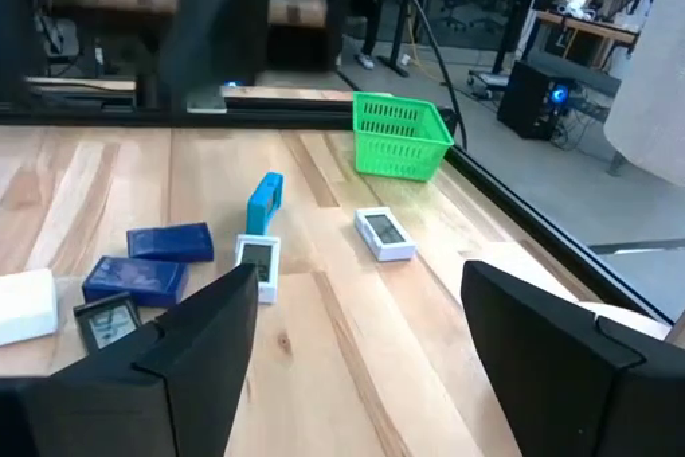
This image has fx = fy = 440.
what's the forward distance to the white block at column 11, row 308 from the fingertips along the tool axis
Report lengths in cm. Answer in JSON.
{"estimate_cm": 11.8}
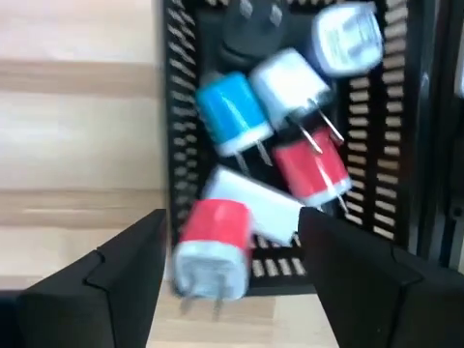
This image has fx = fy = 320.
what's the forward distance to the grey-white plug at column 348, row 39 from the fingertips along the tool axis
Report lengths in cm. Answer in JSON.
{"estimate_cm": 6.2}
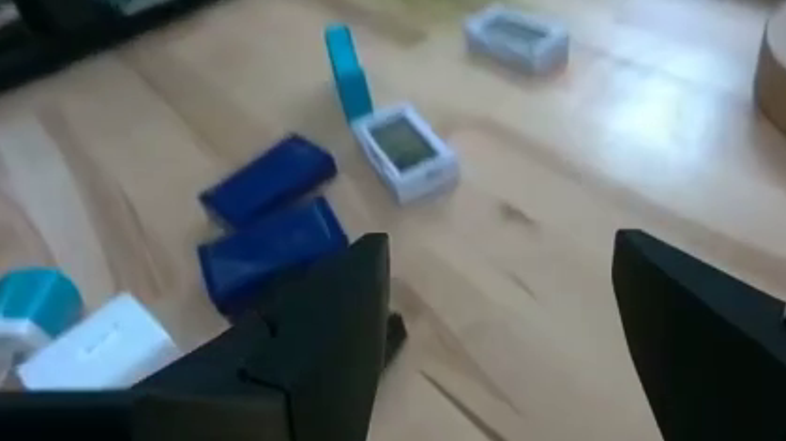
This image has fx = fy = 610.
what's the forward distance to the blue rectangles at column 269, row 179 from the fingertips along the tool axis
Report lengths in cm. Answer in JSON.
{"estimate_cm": 18.5}
